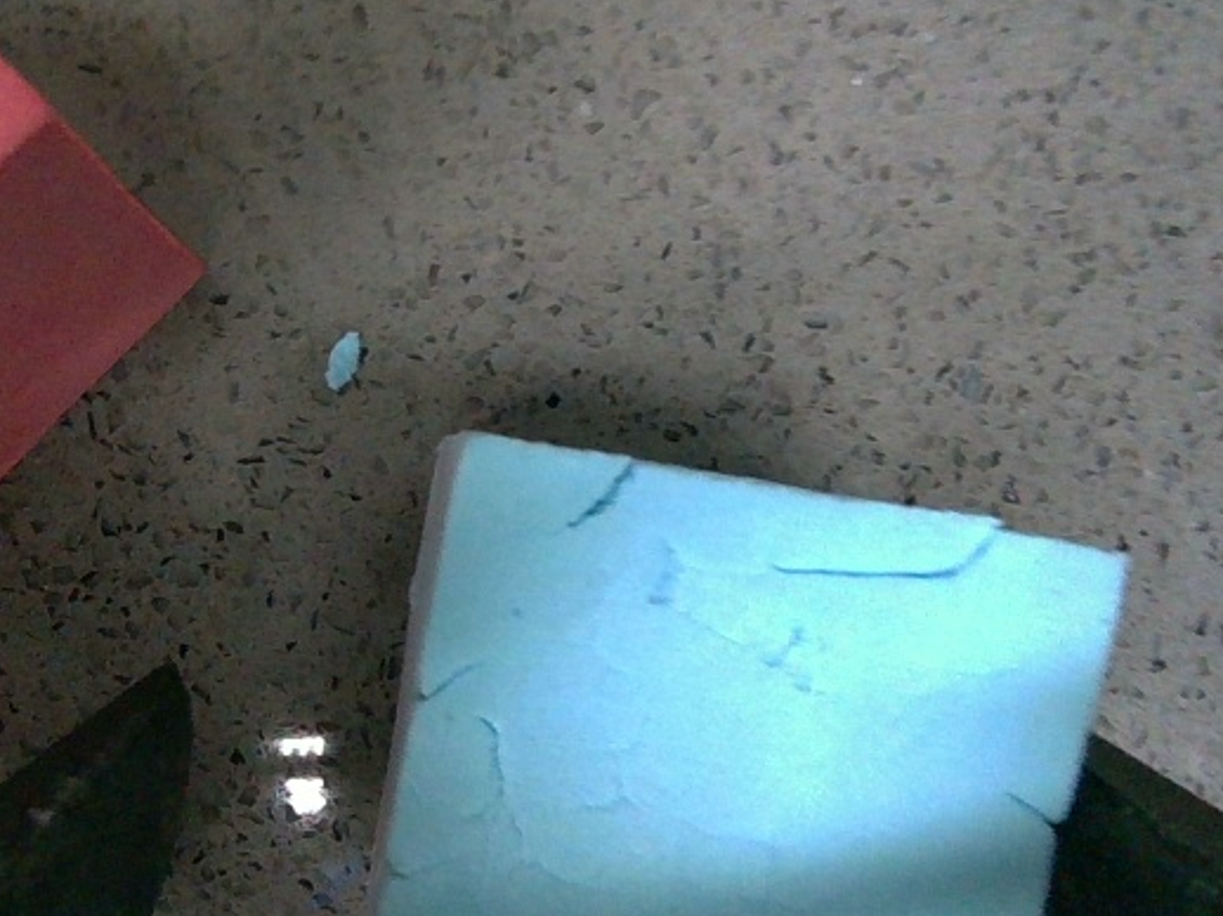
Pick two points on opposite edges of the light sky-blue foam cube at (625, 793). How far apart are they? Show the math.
True size ~ 5.8 cm
Edges: (391, 756), (1051, 861)
Size in pixels = sqrt((1051 - 391)**2 + (861 - 756)**2) = 668 px
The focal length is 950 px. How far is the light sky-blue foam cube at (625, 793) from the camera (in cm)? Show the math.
Depth = focal length * true size / size in pixels = 950 * 5.8 / 668 = 8.2 cm
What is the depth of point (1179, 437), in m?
0.143
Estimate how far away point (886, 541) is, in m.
0.079
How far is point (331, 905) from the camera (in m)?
0.134
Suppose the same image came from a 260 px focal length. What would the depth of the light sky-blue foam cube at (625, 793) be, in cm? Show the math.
Depth = focal length * true size / size in pixels = 260 * 5.8 / 668 = 2.3 cm
